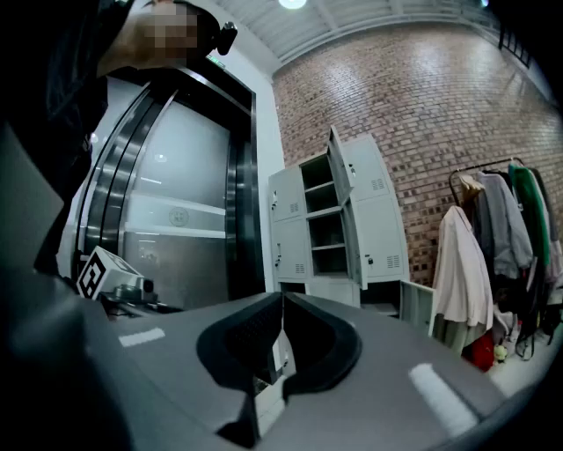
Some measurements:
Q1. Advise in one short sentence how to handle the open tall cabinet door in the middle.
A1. Hold the door by its edge and swing it gently on its hinges until it closes.

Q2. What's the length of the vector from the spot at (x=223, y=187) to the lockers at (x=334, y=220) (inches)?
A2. 40.5

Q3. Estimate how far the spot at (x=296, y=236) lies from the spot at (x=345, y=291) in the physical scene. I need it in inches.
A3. 20.5

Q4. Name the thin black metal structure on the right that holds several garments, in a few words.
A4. A clothes rack

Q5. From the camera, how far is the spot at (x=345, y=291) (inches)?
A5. 29.8

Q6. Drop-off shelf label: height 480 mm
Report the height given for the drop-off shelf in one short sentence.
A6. The drop-off shelf height is 480 mm.

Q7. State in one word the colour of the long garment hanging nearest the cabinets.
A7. Beige

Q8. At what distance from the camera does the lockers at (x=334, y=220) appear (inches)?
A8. 41.8

